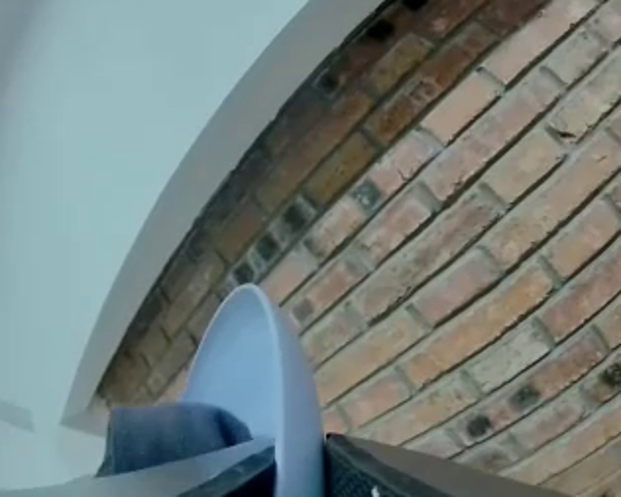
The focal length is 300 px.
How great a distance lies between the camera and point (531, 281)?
1.060 ft

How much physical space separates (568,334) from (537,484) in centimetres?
23.0

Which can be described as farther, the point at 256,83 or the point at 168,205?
the point at 168,205

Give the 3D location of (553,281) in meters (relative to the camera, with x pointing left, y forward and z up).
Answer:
(-0.302, 0.311, -0.032)

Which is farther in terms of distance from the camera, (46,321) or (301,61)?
(46,321)

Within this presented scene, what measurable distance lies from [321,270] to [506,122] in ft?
1.065

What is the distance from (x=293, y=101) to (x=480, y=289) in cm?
39.4

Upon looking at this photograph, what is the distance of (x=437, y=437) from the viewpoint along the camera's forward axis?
14.11 inches

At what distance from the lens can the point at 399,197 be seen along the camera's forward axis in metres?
0.397

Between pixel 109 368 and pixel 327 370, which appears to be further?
pixel 109 368

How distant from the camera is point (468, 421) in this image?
0.343 m

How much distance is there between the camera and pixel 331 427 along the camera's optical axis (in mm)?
429

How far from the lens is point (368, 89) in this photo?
0.416 metres

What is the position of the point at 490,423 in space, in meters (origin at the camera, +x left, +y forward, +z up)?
(-0.252, 0.330, -0.233)

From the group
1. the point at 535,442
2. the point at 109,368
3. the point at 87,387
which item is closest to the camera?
the point at 535,442

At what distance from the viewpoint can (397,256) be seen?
396 mm

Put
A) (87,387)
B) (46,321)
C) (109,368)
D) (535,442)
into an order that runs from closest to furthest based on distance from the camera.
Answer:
1. (535,442)
2. (46,321)
3. (87,387)
4. (109,368)

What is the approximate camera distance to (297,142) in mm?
462

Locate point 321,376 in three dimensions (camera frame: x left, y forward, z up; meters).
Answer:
(-0.018, 0.440, -0.201)

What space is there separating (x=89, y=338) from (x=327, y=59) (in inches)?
25.91

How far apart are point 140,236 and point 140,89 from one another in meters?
0.225

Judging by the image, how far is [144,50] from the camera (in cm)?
40.0

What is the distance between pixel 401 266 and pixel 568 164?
25.7cm
